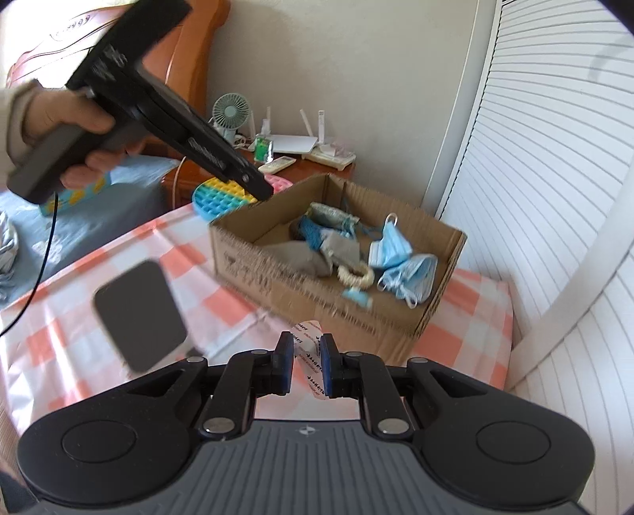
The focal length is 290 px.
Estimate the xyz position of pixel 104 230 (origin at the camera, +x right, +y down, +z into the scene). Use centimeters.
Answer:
(-47.3, -9.5, 57.2)

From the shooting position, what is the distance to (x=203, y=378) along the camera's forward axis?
85 mm

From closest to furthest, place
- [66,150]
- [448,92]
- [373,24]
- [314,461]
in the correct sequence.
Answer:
[314,461] → [66,150] → [373,24] → [448,92]

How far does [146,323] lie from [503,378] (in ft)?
1.24

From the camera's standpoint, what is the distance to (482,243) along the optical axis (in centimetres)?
57.8

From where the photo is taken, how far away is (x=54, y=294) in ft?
0.97

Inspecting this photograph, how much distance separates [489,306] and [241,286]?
1.154 ft

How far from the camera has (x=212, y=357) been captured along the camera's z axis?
0.28m

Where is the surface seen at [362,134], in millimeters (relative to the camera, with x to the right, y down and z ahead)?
(189, -457, 906)

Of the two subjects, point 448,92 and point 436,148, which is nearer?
point 448,92

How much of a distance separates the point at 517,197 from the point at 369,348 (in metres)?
0.44

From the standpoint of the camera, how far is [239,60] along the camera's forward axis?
31.82 inches

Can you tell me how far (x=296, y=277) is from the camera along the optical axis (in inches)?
10.78

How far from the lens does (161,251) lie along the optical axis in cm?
39.2

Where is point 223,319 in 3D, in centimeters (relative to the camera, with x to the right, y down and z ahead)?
(-9.2, 5.3, 31.8)

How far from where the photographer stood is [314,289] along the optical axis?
0.27 metres

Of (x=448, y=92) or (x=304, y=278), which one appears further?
(x=448, y=92)

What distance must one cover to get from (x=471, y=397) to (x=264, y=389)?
0.07m

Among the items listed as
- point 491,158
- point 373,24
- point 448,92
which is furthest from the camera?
point 448,92

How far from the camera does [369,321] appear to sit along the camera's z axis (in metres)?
0.25

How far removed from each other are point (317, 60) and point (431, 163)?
0.51 meters

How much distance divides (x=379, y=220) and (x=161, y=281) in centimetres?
36.0

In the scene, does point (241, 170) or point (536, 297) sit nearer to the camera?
point (241, 170)
